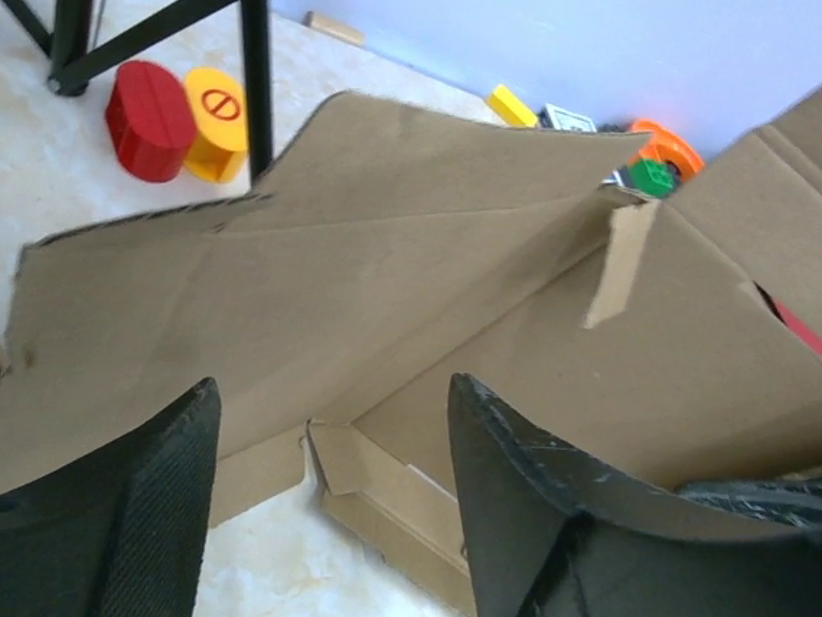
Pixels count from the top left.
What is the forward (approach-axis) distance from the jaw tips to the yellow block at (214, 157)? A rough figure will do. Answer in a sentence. Counting only the direction the gripper points, the yellow block at (214, 157) is ahead of the jaw tips by 22 centimetres.
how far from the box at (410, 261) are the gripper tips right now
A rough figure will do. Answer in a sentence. The Euclidean distance from the gripper fingertips to the box at (410, 261) is 4 centimetres.
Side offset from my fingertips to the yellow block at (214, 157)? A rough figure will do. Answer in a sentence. Centering the tool tip on the yellow block at (214, 157) calls for a sideways translation of 7 centimetres to the left.
